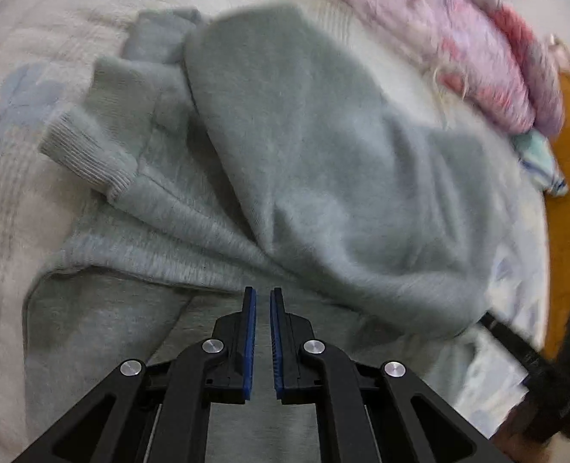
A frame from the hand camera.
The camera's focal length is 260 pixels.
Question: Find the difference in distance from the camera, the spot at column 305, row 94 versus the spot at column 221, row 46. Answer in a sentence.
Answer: The depth gap between the spot at column 221, row 46 and the farther spot at column 305, row 94 is 2.4 centimetres.

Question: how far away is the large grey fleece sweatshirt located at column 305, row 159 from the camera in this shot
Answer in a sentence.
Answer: The camera is separated from the large grey fleece sweatshirt located at column 305, row 159 by 14.3 centimetres.

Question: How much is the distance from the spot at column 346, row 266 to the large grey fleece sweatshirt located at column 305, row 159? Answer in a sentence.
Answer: The Euclidean distance from the spot at column 346, row 266 to the large grey fleece sweatshirt located at column 305, row 159 measures 6.2 centimetres.

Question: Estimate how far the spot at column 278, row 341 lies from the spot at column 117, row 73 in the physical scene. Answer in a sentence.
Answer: A string stretched from the spot at column 117, row 73 to the spot at column 278, row 341 would measure 15.8 centimetres.

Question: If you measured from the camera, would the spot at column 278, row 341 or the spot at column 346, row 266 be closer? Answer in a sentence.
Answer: The nearer to the camera, of the spot at column 278, row 341 and the spot at column 346, row 266, is the spot at column 278, row 341.

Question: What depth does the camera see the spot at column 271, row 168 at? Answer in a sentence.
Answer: The distance from the camera to the spot at column 271, row 168 is 12.6 centimetres.

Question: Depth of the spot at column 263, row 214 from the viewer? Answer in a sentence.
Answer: In this image, the depth of the spot at column 263, row 214 is roughly 12.6 centimetres.

